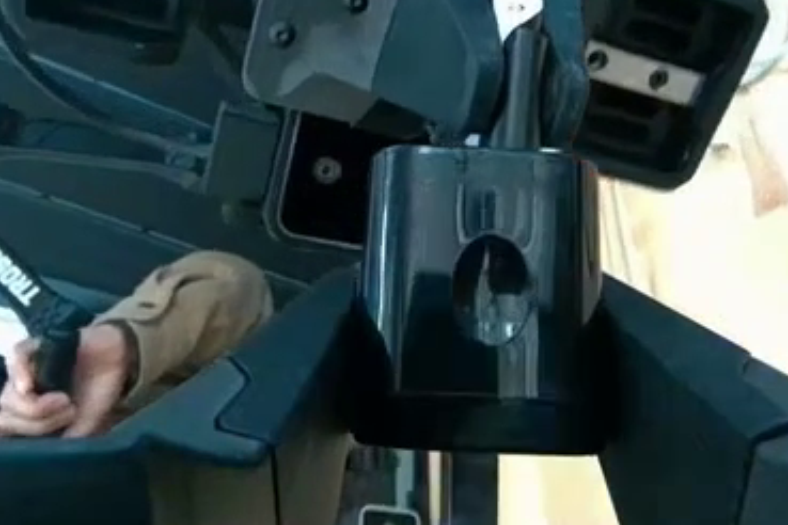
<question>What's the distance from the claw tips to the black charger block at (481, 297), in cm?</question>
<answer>My estimate: 2.2 centimeters.</answer>
